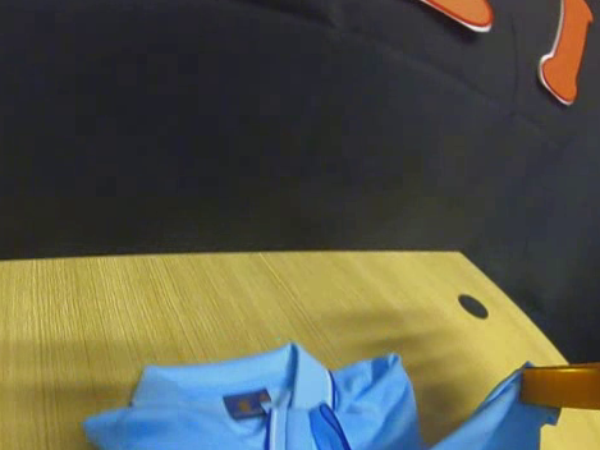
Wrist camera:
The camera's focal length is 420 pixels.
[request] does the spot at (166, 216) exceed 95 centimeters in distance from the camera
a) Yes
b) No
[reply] b
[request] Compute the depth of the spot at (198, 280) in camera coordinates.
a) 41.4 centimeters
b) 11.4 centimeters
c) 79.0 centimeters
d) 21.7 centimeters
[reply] a
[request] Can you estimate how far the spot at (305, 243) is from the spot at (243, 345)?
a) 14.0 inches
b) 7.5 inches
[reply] b
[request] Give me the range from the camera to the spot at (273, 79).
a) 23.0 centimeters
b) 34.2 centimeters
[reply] b
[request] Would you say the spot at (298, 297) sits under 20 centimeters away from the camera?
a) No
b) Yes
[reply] a
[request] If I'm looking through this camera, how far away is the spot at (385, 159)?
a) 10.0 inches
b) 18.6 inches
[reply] b
